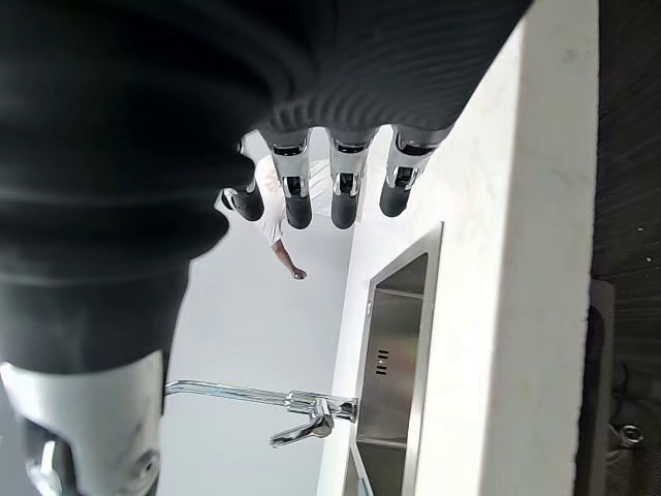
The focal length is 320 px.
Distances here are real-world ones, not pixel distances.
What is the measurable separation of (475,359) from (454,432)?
0.184 ft

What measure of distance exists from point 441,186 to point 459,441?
0.800 ft

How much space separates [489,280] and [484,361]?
0.054 meters

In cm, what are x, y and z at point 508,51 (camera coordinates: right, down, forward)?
(14.9, -16.3, 24.9)

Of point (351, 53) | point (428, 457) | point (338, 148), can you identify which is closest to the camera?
point (351, 53)

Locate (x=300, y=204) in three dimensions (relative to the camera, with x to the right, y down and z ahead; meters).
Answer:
(-0.008, -0.032, 0.174)

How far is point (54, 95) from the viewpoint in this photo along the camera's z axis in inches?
1.60

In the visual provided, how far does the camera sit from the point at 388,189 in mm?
173

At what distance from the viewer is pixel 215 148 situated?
0.059 metres

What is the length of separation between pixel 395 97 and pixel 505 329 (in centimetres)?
18.6

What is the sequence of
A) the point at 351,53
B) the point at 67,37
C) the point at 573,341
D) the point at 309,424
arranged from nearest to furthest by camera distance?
the point at 67,37 < the point at 351,53 < the point at 573,341 < the point at 309,424

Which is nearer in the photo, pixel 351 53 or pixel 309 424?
pixel 351 53

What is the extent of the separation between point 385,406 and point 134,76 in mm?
620

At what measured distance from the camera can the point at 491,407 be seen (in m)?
0.204

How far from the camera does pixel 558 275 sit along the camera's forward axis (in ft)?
0.697

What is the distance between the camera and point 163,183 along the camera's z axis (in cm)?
5.3

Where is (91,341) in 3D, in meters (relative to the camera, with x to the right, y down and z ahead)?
(-0.037, 0.013, 0.054)

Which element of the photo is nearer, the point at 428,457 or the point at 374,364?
the point at 428,457

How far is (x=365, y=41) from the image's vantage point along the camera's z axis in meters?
0.061

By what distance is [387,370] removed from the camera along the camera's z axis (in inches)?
22.94

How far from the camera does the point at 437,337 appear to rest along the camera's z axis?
284 millimetres

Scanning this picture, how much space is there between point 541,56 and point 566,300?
0.174 m

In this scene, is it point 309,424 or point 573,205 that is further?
point 309,424
